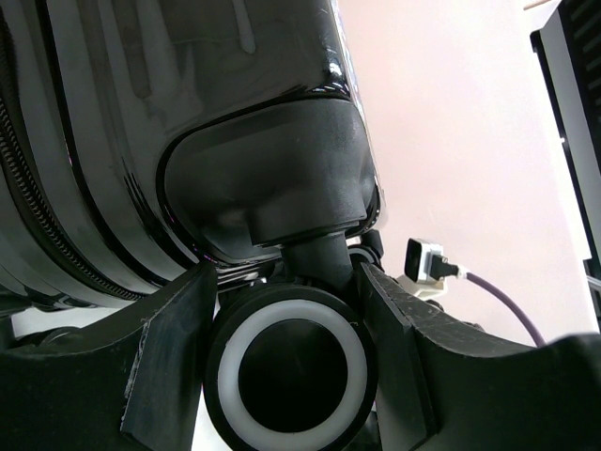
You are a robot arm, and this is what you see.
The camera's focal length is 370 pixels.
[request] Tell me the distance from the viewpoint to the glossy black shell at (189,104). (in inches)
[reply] About 4.9 in
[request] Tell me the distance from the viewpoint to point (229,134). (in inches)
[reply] About 4.7 in
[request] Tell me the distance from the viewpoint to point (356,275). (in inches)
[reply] About 5.2 in
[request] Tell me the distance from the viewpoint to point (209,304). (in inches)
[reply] About 5.0 in
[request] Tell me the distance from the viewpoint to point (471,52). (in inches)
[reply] About 27.3 in
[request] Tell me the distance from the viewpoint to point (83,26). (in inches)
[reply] About 5.5 in
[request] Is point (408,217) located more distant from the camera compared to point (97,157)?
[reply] Yes
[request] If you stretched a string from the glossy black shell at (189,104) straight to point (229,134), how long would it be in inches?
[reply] About 0.7 in
